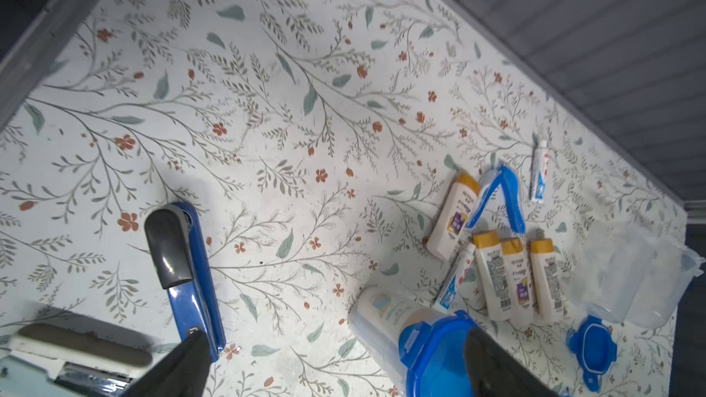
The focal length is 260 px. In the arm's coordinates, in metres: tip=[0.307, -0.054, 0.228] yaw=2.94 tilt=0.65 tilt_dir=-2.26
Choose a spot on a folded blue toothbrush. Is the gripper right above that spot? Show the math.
Folded blue toothbrush: at (513, 203)
Going straight down, the gripper lands at: (270, 259)
Gap right in the image ≈ 0.374 m
Gap up in the image ≈ 0.065 m
Image right, in the arm's axes = (cos(yaw), sin(yaw)) = (cos(2.94), sin(2.94)) = (-0.980, 0.200)
Image up, in the arm's axes = (-sin(yaw), cos(yaw)) = (-0.200, -0.980)
Move = gap right × image right + gap up × image up = 0.374 × (-0.980, 0.200) + 0.065 × (-0.200, -0.980) = (-0.380, 0.011) m
Target = tip + move = (0.307, -0.054) + (-0.380, 0.011) = (-0.073, -0.043) m
Distance to move = √((-0.380)² + 0.011²) = 0.380 m
Lined up (within 0.02 m)? 0.380 ≥ 0.02, so no
